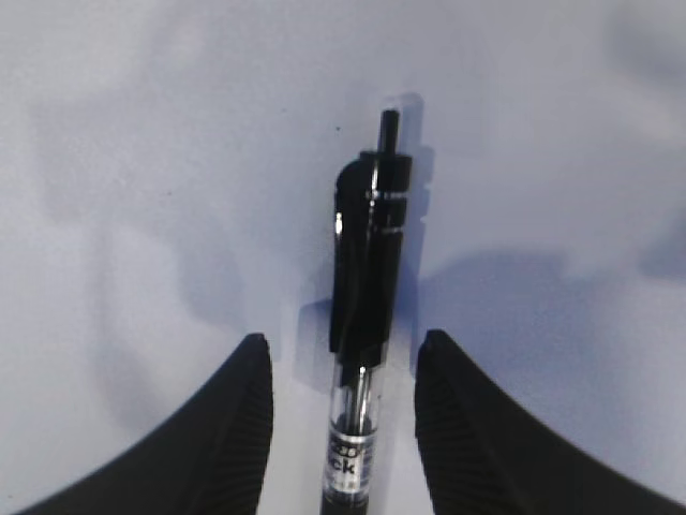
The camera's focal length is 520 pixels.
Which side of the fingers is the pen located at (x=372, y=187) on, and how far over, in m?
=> right: 0.007 m
